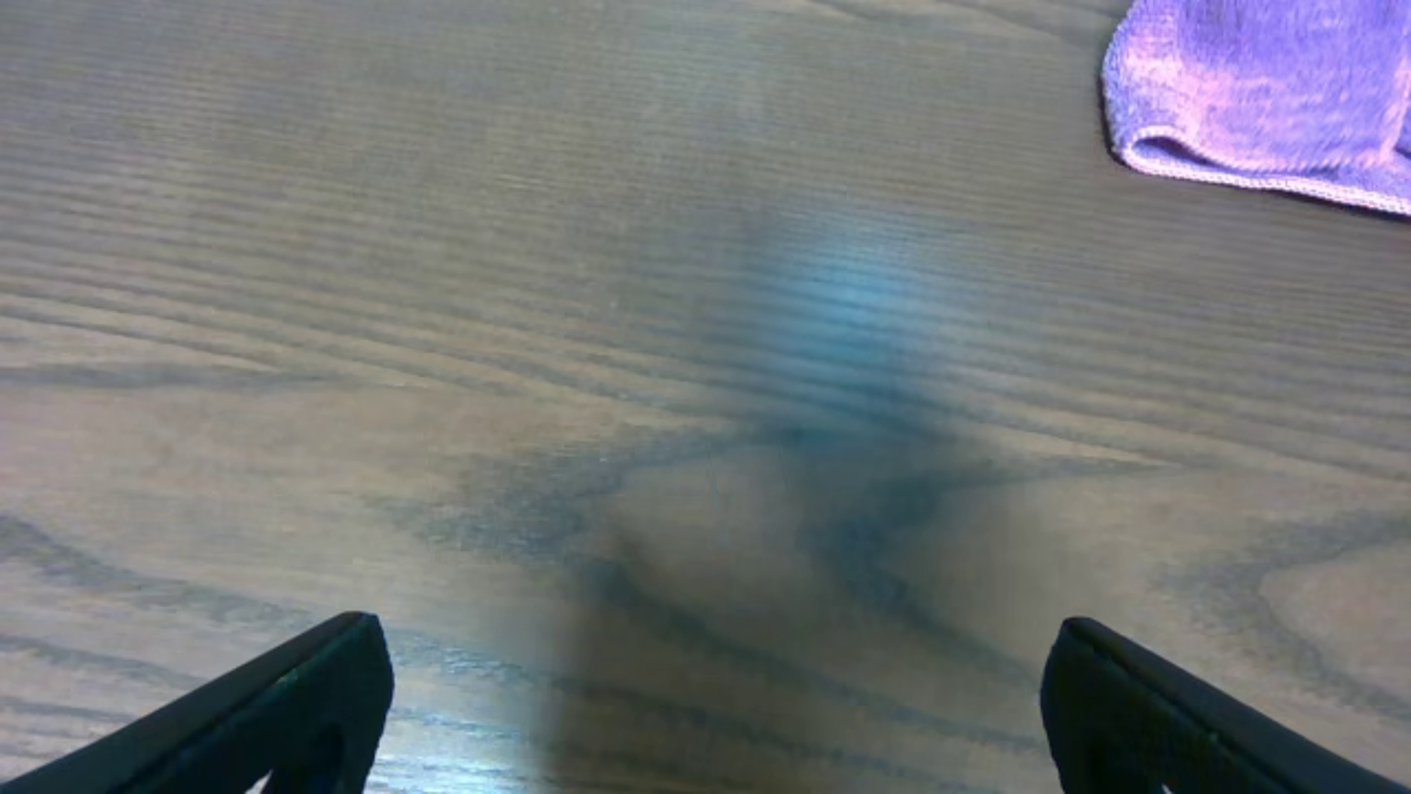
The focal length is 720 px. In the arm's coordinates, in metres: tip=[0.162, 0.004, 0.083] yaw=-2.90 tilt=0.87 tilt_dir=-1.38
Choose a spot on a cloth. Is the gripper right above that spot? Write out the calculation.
Cloth: at (1257, 87)
Where the gripper would land: (682, 682)
Error right in the picture ≈ 0.204 m
Error up in the picture ≈ 0.202 m
Picture right, in the arm's axes = (cos(yaw), sin(yaw)) = (cos(-2.90), sin(-2.90)) = (-0.971, -0.239)
Picture up, in the arm's axes = (-sin(yaw), cos(yaw)) = (0.239, -0.971)
Move = error right × picture right + error up × picture up = 0.204 × (-0.971, -0.239) + 0.202 × (0.239, -0.971) = (-0.150, -0.245) m
New position = tip + move = (0.162, 0.004) + (-0.150, -0.245) = (0.012, -0.241) m
Length of the move = √((-0.150)² + (-0.245)²) = 0.287 m
Lined up (within 0.02 m)? 0.287 ≥ 0.02, so no
